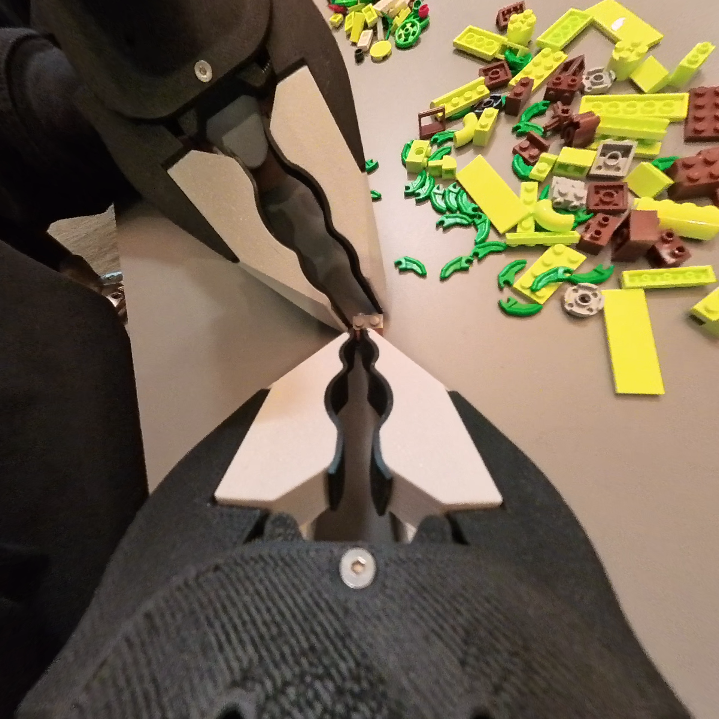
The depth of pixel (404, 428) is 8.1 cm.
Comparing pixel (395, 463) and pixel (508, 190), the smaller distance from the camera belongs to pixel (395, 463).
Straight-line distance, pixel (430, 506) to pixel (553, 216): 15.3 cm.
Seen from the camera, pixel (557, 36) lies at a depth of 18.6 cm.
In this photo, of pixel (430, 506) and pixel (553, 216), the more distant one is pixel (553, 216).
